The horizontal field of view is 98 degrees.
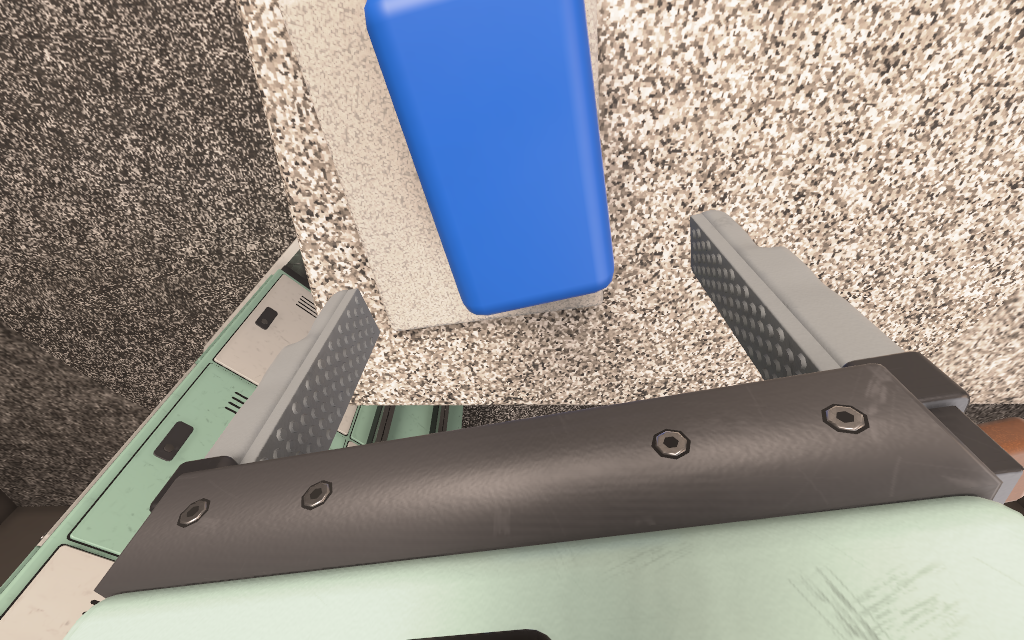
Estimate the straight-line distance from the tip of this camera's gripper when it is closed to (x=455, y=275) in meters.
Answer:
0.12

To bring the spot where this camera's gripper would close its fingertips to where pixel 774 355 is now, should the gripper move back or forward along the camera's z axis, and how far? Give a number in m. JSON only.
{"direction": "back", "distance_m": 0.056}

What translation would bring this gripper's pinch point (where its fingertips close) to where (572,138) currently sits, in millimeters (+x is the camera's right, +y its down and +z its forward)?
(27, -76, 70)

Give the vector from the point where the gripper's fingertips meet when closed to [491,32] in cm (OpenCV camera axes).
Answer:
(-1.2, -11.2, 4.4)

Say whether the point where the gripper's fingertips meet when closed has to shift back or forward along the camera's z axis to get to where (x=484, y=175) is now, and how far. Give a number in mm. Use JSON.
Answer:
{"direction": "forward", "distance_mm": 79}

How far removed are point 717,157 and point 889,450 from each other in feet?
1.16

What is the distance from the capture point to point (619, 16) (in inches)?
11.67

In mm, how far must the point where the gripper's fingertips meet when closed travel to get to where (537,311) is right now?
261

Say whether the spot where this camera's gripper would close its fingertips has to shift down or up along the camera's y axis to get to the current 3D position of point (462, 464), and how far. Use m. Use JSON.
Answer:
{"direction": "down", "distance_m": 0.035}

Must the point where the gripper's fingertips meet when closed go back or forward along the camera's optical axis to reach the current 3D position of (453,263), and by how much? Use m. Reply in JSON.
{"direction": "forward", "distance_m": 0.112}

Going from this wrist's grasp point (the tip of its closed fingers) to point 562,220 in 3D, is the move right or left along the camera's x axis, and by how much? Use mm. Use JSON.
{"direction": "right", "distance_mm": 25}

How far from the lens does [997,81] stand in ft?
1.07

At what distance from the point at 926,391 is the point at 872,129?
0.38m

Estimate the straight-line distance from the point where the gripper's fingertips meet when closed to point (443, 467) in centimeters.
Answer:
9.6

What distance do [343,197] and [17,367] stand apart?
66.41 inches

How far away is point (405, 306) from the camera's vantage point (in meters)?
0.40

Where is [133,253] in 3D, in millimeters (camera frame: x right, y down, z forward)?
(-972, -171, 1148)

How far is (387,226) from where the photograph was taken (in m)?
0.36

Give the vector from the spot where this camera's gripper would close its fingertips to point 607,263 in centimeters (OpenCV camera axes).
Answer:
(5.4, -2.0, 11.4)

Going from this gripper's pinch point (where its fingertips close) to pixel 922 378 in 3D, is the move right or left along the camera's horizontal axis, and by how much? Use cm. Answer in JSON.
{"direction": "right", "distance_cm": 6.1}
